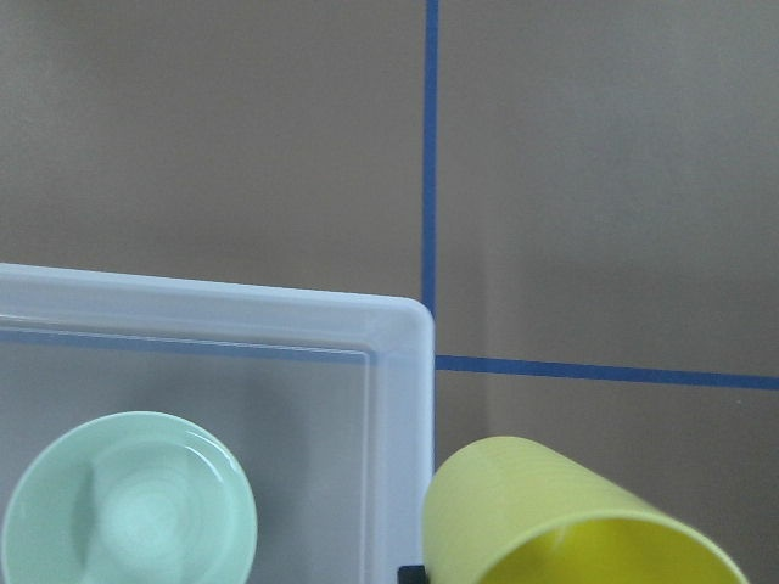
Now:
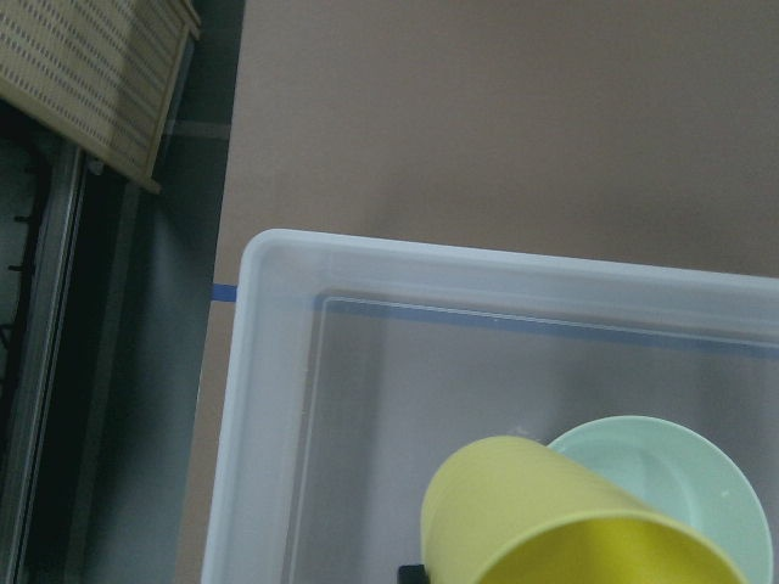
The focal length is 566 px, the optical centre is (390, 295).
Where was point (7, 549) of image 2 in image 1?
out of view
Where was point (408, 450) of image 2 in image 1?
out of view
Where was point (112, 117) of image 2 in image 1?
out of view
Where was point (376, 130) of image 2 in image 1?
[18, 162]
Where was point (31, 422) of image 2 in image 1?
out of view
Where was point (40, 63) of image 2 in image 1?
out of view
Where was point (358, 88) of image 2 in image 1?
[6, 120]
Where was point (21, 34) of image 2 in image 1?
out of view
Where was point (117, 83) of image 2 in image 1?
out of view
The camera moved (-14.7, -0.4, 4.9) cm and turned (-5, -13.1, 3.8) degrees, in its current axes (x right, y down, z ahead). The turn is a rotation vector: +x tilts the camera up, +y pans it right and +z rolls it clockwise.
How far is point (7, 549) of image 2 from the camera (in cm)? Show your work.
Same point in image 1: out of view, so can't triangulate
Depth ≈ 84.5 cm
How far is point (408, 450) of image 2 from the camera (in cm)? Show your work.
Same point in image 1: out of view, so can't triangulate
Depth ≈ 31.8 cm
